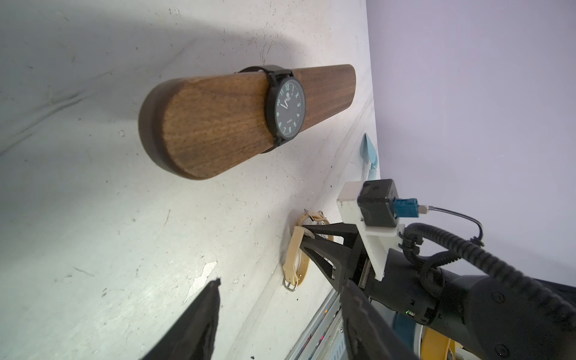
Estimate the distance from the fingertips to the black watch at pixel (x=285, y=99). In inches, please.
roughly 4.3 inches
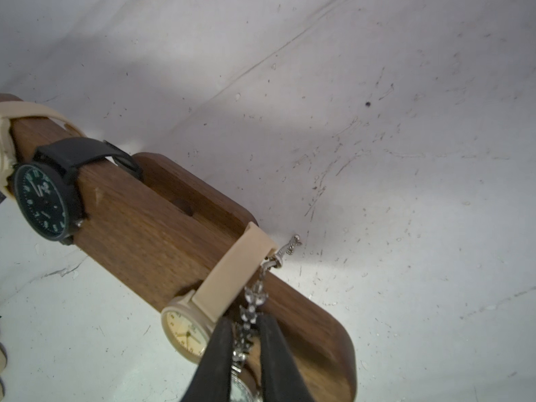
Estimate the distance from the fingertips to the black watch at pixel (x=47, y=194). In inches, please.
roughly 4.4 inches
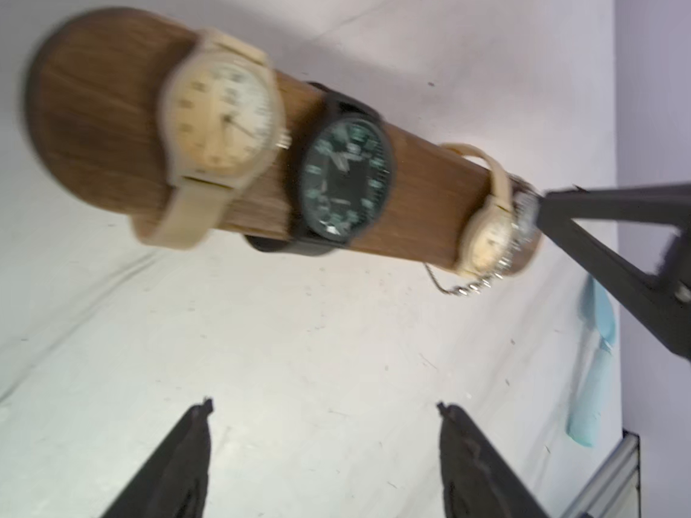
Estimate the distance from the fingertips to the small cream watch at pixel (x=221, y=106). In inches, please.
roughly 3.1 inches
